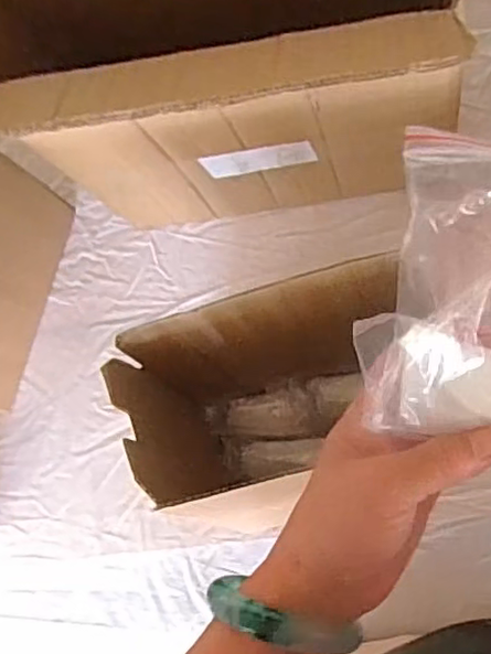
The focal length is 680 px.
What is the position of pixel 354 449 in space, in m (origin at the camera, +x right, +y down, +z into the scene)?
(0.048, 0.054, 0.286)

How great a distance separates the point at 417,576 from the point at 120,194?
0.47 metres

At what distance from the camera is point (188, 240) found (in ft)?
2.49

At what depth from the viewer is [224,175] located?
2.178 ft

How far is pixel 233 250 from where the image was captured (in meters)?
0.74

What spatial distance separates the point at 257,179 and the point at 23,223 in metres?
0.23

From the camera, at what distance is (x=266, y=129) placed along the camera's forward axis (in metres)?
0.58

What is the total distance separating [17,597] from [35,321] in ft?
0.96

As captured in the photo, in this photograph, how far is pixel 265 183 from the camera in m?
0.68

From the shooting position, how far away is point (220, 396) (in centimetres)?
67.9

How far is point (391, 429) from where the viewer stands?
0.28m

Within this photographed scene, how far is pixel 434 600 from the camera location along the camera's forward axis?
59.6 cm

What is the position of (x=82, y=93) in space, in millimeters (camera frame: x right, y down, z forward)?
(-94, -139, 460)

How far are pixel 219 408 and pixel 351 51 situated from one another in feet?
1.20

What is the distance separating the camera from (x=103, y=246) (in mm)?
783

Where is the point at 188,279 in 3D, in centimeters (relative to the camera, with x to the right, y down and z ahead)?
(-5.4, -4.5, 74.9)
